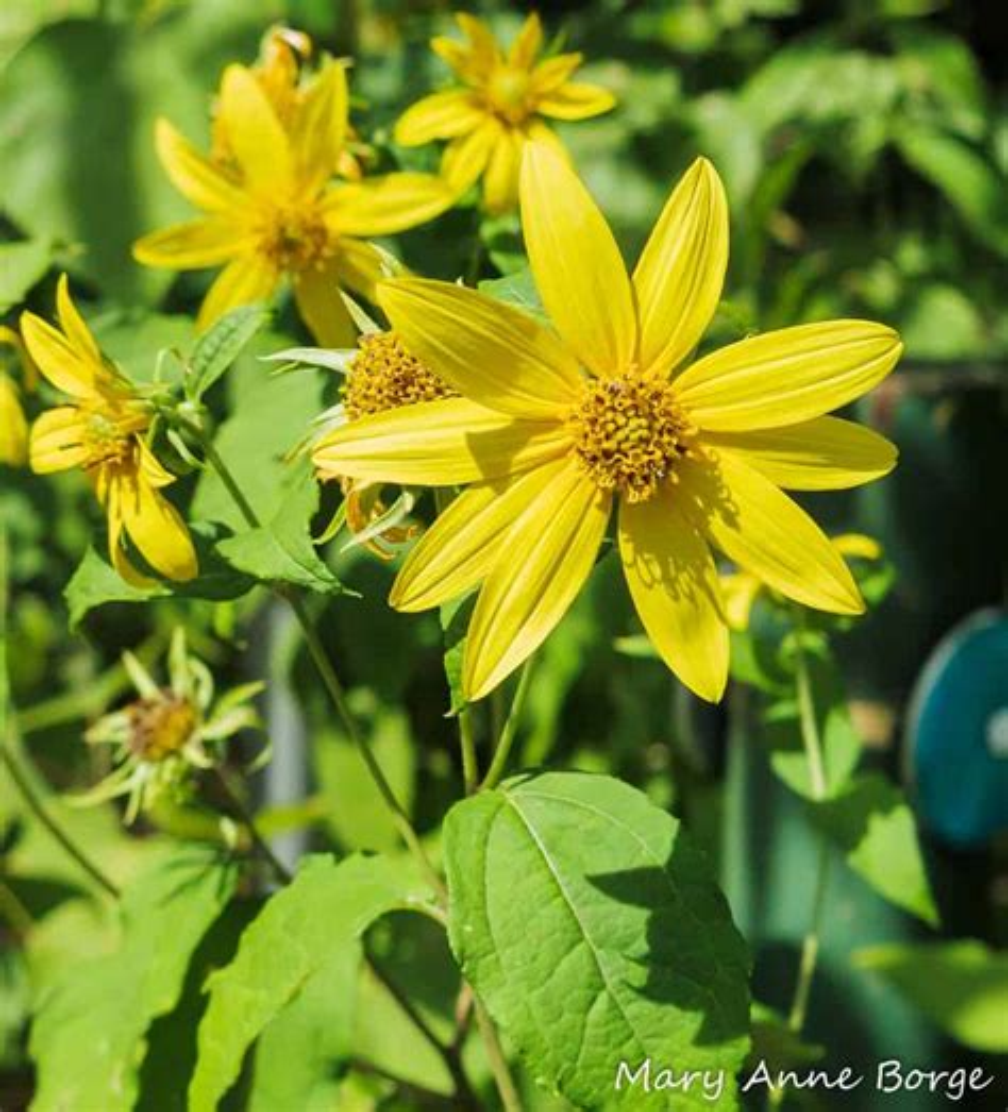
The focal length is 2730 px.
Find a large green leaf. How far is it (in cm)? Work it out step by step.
Pixel: (594, 938)
Edge pixels: (492, 794), (721, 1104)
Size in the image = sqrt((721 - 492)**2 + (1104 - 794)**2) = 385 px
Real size ~ 4.7 cm
Distance from the camera = focal length * real size / size in the image = 2730 * 4.7 / 385 = 33.3 cm
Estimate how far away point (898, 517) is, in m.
0.491
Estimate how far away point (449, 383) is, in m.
0.326
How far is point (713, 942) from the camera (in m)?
0.332
